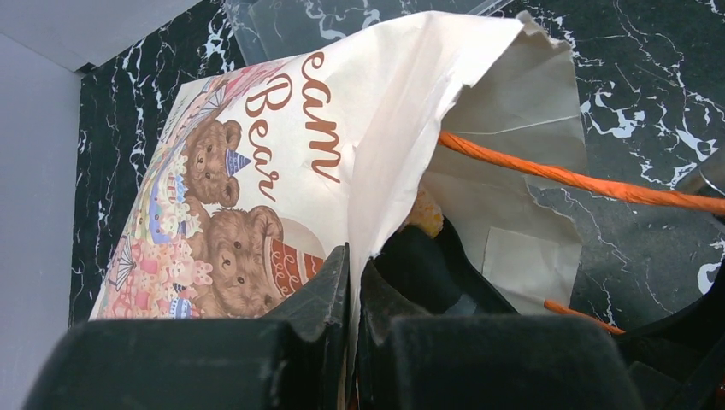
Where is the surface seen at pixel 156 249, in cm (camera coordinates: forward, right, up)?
(18.9, -10.3, -2.1)

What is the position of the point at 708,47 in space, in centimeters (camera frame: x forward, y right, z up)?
(24.9, 24.0, 11.0)

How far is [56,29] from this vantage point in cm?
51.3

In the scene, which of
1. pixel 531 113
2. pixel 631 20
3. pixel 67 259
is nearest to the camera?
pixel 531 113

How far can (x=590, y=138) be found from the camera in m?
0.26

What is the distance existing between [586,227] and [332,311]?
23.2 centimetres

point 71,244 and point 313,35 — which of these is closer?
point 313,35

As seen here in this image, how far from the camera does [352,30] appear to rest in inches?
14.77

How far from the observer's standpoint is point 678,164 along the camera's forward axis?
237mm

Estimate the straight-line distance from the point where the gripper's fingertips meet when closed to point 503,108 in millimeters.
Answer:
83

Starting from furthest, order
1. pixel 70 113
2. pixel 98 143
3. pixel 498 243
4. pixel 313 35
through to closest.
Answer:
pixel 70 113 → pixel 98 143 → pixel 313 35 → pixel 498 243

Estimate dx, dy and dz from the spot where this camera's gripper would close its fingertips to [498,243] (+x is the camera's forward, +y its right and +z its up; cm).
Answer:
(7.4, 8.9, -0.3)

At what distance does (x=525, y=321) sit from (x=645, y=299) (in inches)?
10.06

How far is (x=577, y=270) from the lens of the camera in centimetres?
24.1

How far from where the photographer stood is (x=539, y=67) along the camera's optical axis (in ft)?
0.42

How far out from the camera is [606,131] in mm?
259

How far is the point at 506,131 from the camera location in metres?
0.15

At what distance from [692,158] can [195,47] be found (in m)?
0.51

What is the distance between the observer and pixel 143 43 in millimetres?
518

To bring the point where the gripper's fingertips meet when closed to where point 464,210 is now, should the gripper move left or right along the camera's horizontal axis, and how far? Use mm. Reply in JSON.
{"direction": "right", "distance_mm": 69}

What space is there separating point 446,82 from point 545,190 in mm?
202

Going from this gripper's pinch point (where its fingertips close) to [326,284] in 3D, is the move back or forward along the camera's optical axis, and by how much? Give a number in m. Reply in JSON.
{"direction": "back", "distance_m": 0.050}

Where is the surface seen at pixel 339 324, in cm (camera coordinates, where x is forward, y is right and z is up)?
(7.3, -0.3, -2.3)

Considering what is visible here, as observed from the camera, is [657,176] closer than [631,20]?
Yes

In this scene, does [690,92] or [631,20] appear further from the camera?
[631,20]

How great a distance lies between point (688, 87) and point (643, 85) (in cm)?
2.5

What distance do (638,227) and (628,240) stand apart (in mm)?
10
